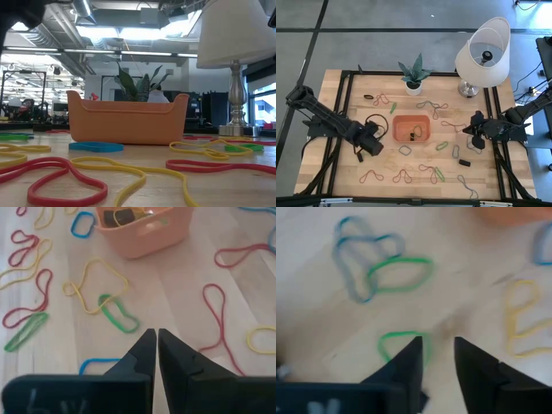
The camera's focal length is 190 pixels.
Along the viewing direction, how far away is pixel (40, 229)?
(A) 38.3 centimetres
(B) 59.7 centimetres
(C) 145.2 centimetres
(D) 93.1 centimetres
A
Along the viewing direction, how far away is pixel (183, 226)?
(A) 103.8 centimetres
(B) 51.7 centimetres
(C) 208.6 centimetres
(D) 25.7 centimetres
D
Along the viewing direction, how far away is pixel (150, 232)?
(A) 11.8 centimetres
(B) 24.6 centimetres
(C) 106.7 centimetres
(D) 51.3 centimetres
B
Along the viewing direction, how far away is pixel (188, 303)?
(A) 25.3 centimetres
(B) 16.5 centimetres
A
Along the viewing direction, how far away is pixel (246, 254)?
(A) 54.2 centimetres
(B) 26.3 centimetres
B
Along the viewing direction, how far away is pixel (89, 286)?
(A) 4.5 centimetres
(B) 8.4 centimetres
(C) 29.8 centimetres
(D) 15.9 centimetres
C
What's the z-distance of pixel (2, 301) from the camera?
(A) 32.6 centimetres
(B) 62.4 centimetres
A
